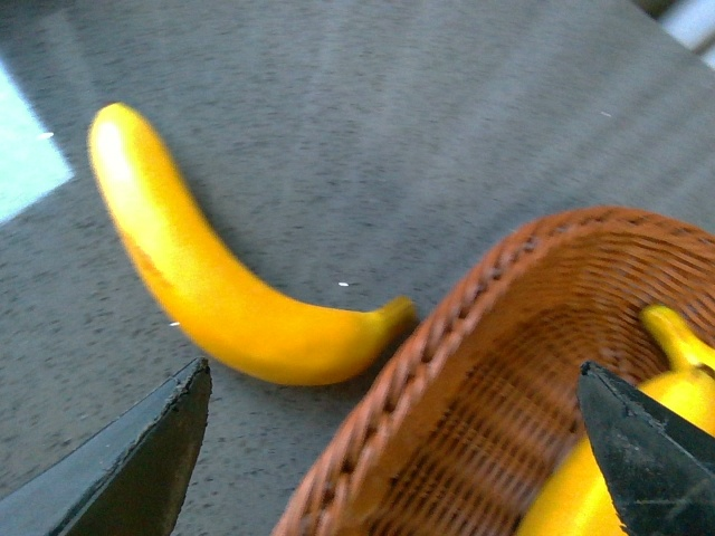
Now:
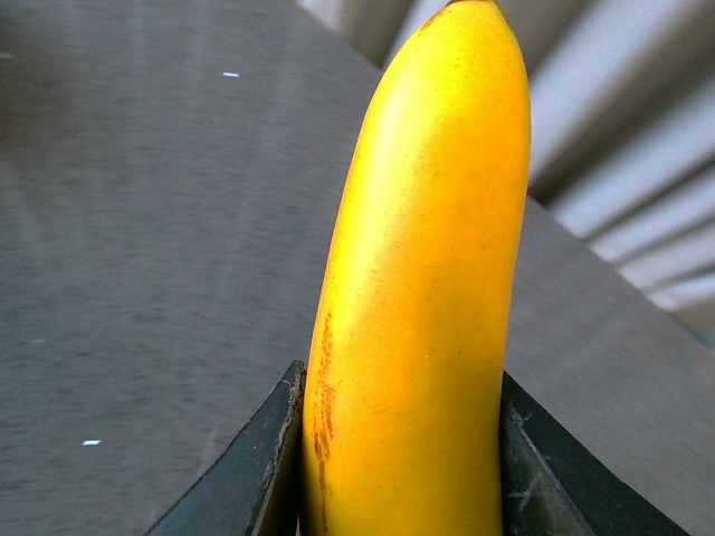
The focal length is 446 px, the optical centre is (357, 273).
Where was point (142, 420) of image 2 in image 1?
[270, 158]
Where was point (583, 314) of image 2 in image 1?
[689, 122]
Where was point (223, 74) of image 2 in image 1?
out of view
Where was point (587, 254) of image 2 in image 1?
[697, 67]
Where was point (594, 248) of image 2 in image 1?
[707, 62]
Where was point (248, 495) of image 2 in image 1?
on the gripper
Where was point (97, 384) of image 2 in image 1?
[229, 126]
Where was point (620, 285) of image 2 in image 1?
out of view
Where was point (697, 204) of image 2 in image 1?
out of view
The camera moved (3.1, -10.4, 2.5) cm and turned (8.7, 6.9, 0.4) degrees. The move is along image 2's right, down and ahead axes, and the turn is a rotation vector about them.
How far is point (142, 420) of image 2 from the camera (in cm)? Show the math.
Same point in image 1: (270, 158)
Lens distortion: small
Corrected for the turn = (270, 158) rotated by (-8.7, -6.9, -0.4) degrees = (215, 226)
Disparity in y = 226 − 420 = -194 px
Pixels from centre = 226 − 273 = -47 px
Depth = (focal length × move down − pixels from centre × move ahead) / disparity = (446 × (-10.4) − (-47) × 2.5) / (-194) = (-4638.4 − (-117.5)) / (-194) = -4520.9 / (-194) = 23.3 cm
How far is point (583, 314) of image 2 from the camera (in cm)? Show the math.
Same point in image 1: (689, 122)
Lens distortion: small
Corrected for the turn = (689, 122) rotated by (-8.7, -6.9, -0.4) degrees = (601, 201)
Disparity in y = 201 − 314 = -113 px
Pixels from centre = 201 − 273 = -72 px
Depth = (focal length × move down − pixels from centre × move ahead) / disparity = (446 × (-10.4) − (-72) × 2.5) / (-113) = (-4638.4 − (-180)) / (-113) = -4458.4 / (-113) = 39.5 cm
